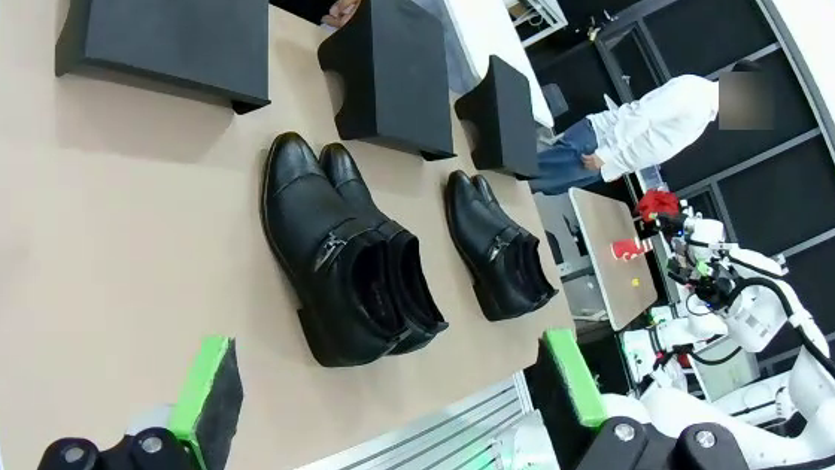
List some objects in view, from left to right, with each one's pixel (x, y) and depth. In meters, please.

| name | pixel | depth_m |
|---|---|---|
| black leather shoe | [336, 264] | 0.524 |
| black leather shoe | [422, 318] | 0.575 |
| black leather shoe | [491, 248] | 0.871 |
| black leather shoe | [539, 285] | 0.890 |

